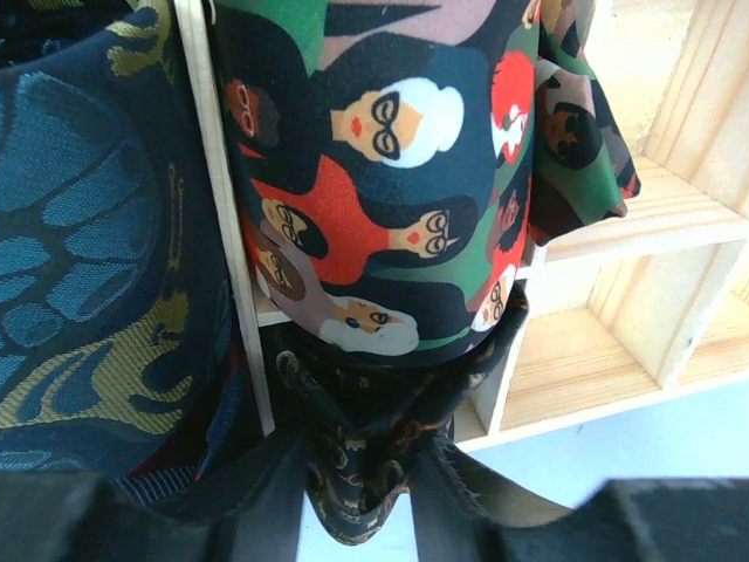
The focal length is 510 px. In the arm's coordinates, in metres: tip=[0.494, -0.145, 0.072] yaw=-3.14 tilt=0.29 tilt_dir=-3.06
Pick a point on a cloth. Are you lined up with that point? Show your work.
Cloth: pixel (43, 293)
Spot straight below the gripper: (353, 413)
Gap right in the image ≈ -0.049 m
Gap up in the image ≈ 0.079 m
Image right, in the arm's axes = (cos(yaw), sin(yaw)) = (cos(-3.14), sin(-3.14)) = (-1.000, -0.002)
Image up, in the arm's axes = (-sin(yaw), cos(yaw)) = (0.002, -1.000)
Move = gap right × image right + gap up × image up = -0.049 × (-1.000, -0.002) + 0.079 × (0.002, -1.000) = (0.049, -0.079) m
New position = tip + move = (0.494, -0.145) + (0.049, -0.079) = (0.543, -0.224) m
Length of the move = √(0.049² + (-0.079)²) = 0.093 m
Lined up (within 0.02 m)? 0.093 ≥ 0.02, so no
